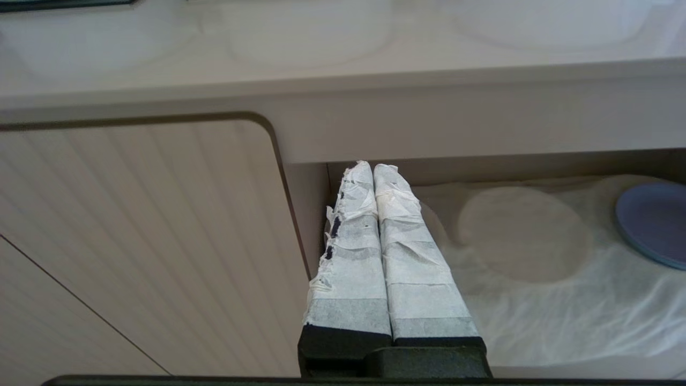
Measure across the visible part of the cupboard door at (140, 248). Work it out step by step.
Physical span ≈ 37.8 cm
Endpoints: (19, 248), (299, 248)
Span in the image = 299 − 19 = 280 px
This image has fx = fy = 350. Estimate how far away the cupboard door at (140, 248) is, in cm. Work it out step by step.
Distance from the camera = focal length × physical span ÷ span in the image = 350 × 37.8 ÷ 280 = 47.2 cm
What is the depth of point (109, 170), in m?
0.364
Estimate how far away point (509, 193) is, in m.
0.732
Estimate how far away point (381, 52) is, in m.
0.326
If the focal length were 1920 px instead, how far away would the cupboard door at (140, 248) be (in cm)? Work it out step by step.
Distance from the camera = focal length × physical span ÷ span in the image = 1920 × 37.8 ÷ 280 = 259.2 cm
